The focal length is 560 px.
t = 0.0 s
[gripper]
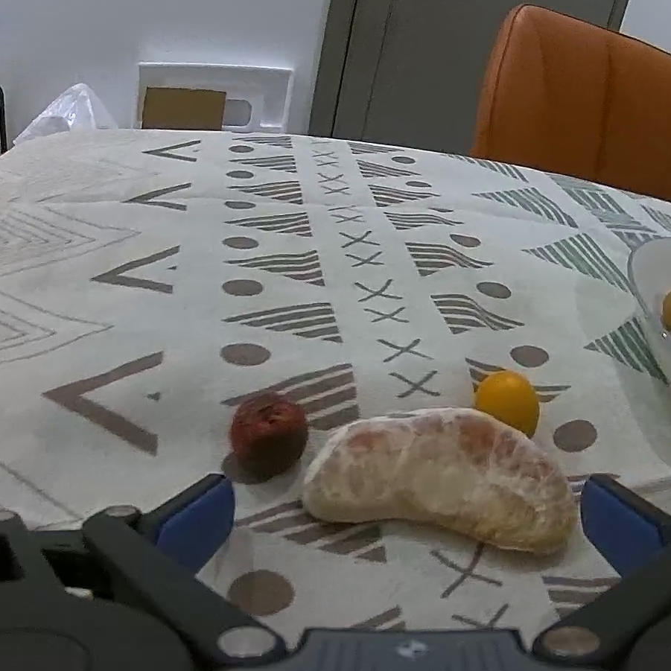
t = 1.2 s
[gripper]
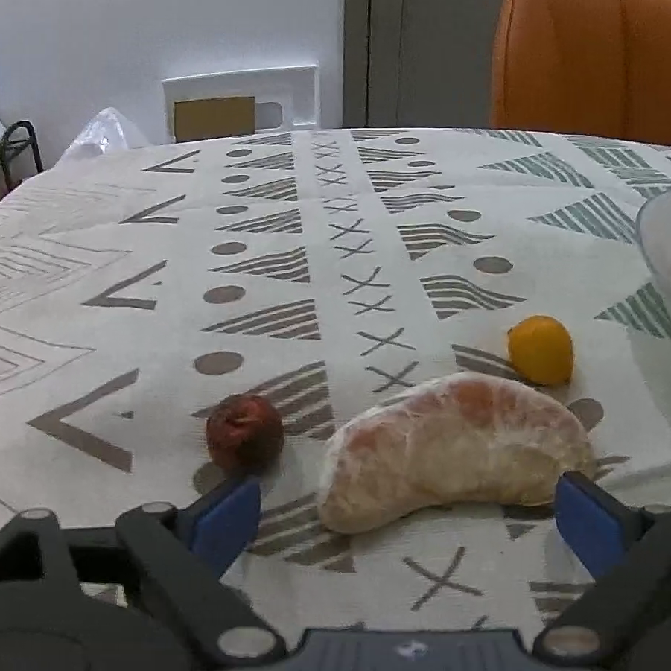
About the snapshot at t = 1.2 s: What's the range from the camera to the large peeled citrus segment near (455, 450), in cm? It's about 15.9 centimetres away.
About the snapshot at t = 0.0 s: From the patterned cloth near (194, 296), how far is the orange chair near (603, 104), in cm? About 68.6 centimetres.
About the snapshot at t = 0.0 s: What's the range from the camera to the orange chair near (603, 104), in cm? Roughly 70.3 centimetres from the viewpoint.
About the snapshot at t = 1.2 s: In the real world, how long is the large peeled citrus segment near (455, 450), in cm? Around 8.2 centimetres, longest side.
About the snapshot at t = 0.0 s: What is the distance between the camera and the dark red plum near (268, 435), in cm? I'd estimate 16.5 centimetres.
